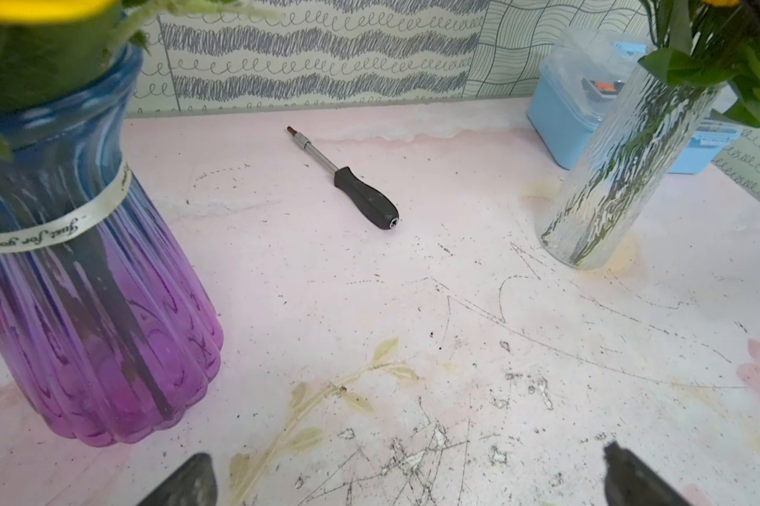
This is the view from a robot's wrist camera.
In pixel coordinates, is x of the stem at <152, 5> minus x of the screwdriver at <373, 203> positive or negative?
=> negative
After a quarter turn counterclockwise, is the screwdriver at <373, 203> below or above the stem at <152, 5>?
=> above
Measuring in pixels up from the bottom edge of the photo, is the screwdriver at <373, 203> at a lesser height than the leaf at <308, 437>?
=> no
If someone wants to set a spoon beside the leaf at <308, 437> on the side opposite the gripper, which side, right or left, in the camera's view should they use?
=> left
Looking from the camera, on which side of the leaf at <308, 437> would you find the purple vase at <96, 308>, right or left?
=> left
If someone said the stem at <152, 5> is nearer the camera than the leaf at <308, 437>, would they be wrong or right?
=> right
